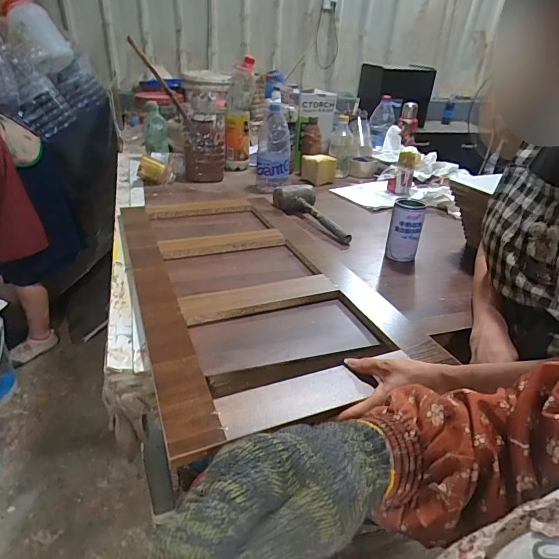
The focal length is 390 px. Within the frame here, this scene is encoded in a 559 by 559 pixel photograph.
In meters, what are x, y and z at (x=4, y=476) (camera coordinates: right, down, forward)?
(-0.828, 0.595, 1.178)

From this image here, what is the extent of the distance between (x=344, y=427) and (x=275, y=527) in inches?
3.25

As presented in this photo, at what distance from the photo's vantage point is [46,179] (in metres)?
1.450

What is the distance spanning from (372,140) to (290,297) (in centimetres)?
94.5

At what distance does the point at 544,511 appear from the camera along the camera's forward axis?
0.194 metres

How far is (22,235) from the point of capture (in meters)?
1.304

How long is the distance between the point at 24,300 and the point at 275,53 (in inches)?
70.77

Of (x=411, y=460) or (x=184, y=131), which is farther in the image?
(x=184, y=131)

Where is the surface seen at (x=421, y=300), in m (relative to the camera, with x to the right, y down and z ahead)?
(0.251, 0.037, 0.691)

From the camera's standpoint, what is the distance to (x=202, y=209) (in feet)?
3.181

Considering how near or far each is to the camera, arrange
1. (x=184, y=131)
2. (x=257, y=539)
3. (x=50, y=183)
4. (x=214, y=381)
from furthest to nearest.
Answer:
(x=50, y=183) → (x=184, y=131) → (x=214, y=381) → (x=257, y=539)

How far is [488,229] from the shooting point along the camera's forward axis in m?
0.600

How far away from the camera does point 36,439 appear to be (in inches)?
52.27

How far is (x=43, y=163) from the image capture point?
4.658ft

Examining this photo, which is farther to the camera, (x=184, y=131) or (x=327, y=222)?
(x=184, y=131)

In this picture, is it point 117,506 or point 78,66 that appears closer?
point 117,506

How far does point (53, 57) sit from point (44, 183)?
0.490m

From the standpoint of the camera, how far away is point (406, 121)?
146.4cm

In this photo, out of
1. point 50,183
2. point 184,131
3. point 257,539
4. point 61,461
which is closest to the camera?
point 257,539

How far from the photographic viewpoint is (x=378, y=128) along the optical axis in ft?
4.628

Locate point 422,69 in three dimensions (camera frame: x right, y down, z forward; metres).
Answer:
(0.829, -1.223, 2.271)

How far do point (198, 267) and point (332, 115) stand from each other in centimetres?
85.2

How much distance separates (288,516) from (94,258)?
179.2 cm
